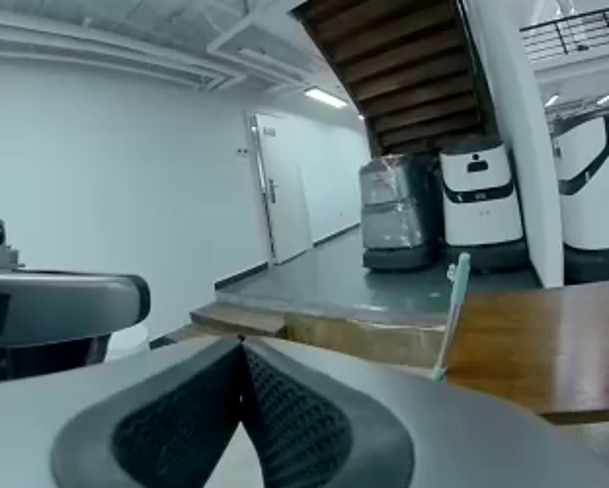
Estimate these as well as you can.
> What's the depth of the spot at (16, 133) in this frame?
About 138 centimetres.
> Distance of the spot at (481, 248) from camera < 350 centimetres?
Yes.
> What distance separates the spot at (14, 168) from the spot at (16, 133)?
About 27 centimetres.
